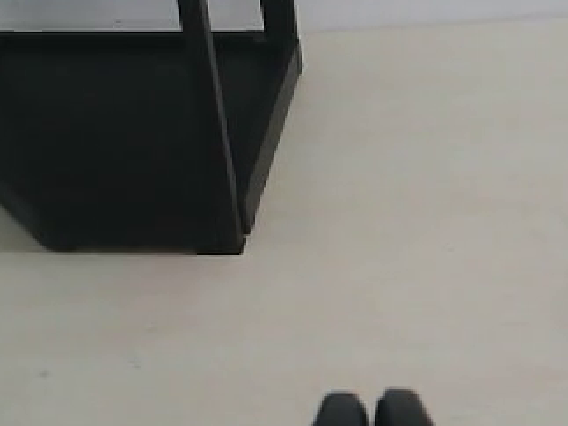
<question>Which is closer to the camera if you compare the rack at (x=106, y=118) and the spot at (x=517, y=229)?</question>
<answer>The spot at (x=517, y=229)</answer>
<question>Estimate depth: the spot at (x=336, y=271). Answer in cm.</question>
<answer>43.0cm</answer>
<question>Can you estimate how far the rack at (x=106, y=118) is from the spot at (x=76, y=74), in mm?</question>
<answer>74mm</answer>
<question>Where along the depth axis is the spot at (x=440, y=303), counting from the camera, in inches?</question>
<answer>15.8in</answer>
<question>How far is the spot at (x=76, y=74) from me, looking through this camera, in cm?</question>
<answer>61.6cm</answer>
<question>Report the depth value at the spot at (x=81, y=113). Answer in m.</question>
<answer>0.569m</answer>
